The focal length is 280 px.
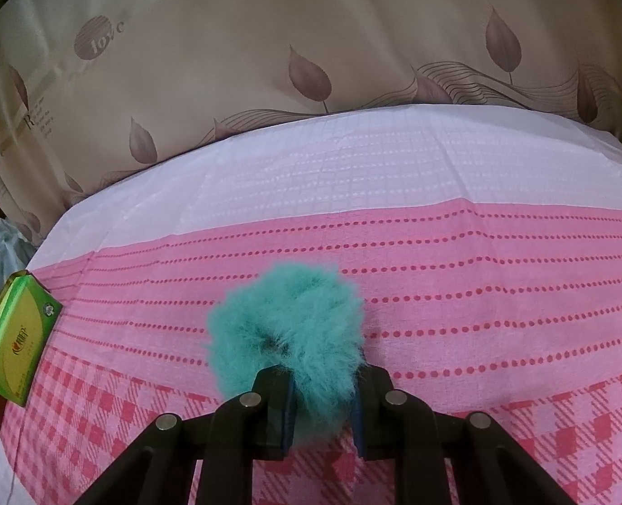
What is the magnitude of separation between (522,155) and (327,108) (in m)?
0.25

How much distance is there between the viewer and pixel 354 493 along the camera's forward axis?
77 mm

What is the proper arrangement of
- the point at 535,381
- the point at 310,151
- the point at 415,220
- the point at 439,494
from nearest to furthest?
the point at 439,494 → the point at 535,381 → the point at 415,220 → the point at 310,151

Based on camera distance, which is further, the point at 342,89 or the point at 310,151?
the point at 342,89

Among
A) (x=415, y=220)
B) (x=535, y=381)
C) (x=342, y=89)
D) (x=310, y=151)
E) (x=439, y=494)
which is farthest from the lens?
(x=342, y=89)

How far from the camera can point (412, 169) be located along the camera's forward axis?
21.1 centimetres

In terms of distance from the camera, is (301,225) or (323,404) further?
(301,225)

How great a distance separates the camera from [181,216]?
0.26m

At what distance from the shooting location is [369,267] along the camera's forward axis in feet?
0.50

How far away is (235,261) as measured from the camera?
0.19 metres

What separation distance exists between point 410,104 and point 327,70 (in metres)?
0.11

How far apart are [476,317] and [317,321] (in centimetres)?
7.9

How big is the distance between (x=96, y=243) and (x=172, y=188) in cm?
13.4

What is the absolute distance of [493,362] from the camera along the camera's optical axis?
96 millimetres

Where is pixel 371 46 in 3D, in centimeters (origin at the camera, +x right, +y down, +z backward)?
(6.4, -23.7, -24.9)

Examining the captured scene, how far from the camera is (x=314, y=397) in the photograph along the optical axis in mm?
86

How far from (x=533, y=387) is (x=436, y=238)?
0.10 m

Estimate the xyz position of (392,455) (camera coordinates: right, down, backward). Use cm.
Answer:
(2.2, 5.5, -5.8)

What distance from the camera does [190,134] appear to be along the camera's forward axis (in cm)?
37.4

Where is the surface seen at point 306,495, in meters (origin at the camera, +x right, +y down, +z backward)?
(-0.003, 0.096, -0.080)

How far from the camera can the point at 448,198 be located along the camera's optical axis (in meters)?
0.18

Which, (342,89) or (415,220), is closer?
(415,220)

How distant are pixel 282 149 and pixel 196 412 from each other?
10.45 inches
